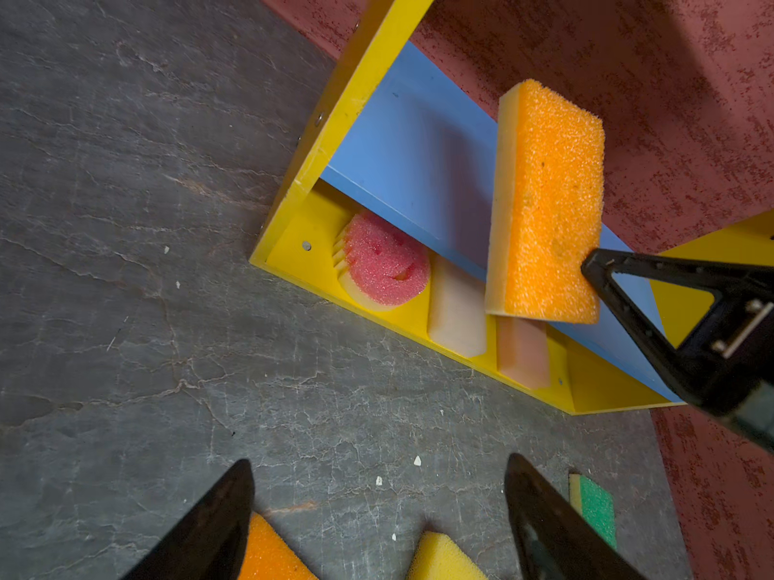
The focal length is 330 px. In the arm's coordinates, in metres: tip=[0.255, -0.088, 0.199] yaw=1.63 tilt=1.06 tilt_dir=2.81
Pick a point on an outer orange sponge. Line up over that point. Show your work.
Outer orange sponge: pixel (545, 228)
Going straight down, the gripper lands at: (227, 471)
Error right in the picture ≈ 0.099 m
Error up in the picture ≈ 0.109 m
Picture right, in the arm's axes = (cos(yaw), sin(yaw)) = (cos(1.63), sin(1.63)) = (-0.059, 0.998)
Picture up, in the arm's axes = (-sin(yaw), cos(yaw)) = (-0.998, -0.059)
Move = error right * picture right + error up * picture up = 0.099 * (-0.059, 0.998) + 0.109 * (-0.998, -0.059) = (-0.115, 0.092) m
New position = tip + move = (0.255, -0.088) + (-0.115, 0.092) = (0.140, 0.004) m
Length of the move = sqrt((-0.115)^2 + 0.092^2) = 0.147 m
Lined up already (within 0.02 m)? 0.147 >= 0.02, so no
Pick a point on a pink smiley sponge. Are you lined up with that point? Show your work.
Pink smiley sponge: pixel (381, 260)
Going straight down, the gripper lands at: (227, 471)
Error right in the picture ≈ 0.099 m
Error up in the picture ≈ 0.172 m
Picture right, in the arm's axes = (cos(yaw), sin(yaw)) = (cos(1.63), sin(1.63)) = (-0.059, 0.998)
Picture up, in the arm's axes = (-sin(yaw), cos(yaw)) = (-0.998, -0.059)
Move = error right * picture right + error up * picture up = 0.099 * (-0.059, 0.998) + 0.172 * (-0.998, -0.059) = (-0.177, 0.089) m
New position = tip + move = (0.255, -0.088) + (-0.177, 0.089) = (0.078, 0.001) m
Length of the move = sqrt((-0.177)^2 + 0.089^2) = 0.198 m
Lined up (within 0.02 m)? 0.198 >= 0.02, so no
